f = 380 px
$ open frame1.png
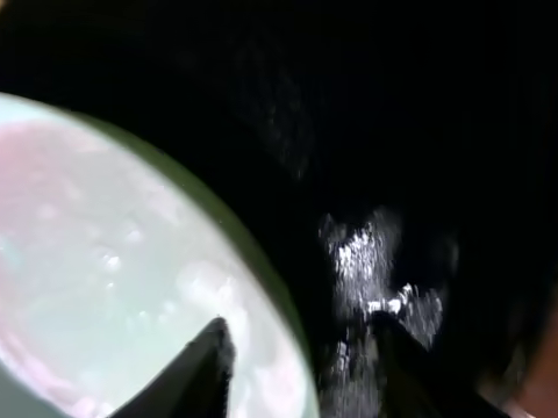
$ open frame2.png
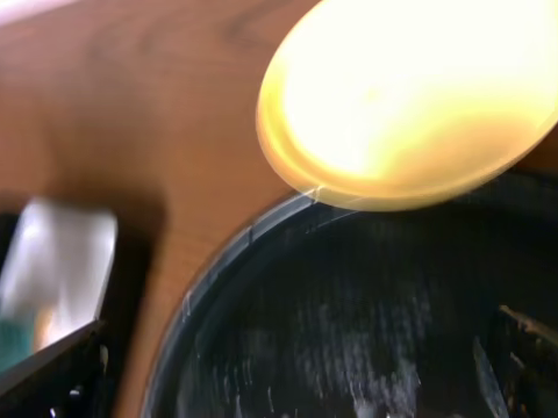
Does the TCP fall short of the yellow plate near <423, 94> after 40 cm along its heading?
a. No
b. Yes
a
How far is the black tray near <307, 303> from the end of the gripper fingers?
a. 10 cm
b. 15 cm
b
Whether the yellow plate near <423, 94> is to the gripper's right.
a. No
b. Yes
b
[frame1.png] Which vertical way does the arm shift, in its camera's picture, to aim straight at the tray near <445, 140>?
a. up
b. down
a
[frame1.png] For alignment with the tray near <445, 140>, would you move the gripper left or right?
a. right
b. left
a
